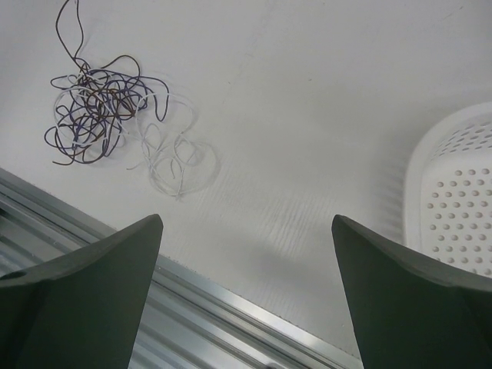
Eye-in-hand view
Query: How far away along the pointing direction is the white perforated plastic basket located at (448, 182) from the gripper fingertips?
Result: 112 millimeters
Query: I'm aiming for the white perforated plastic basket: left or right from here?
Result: right
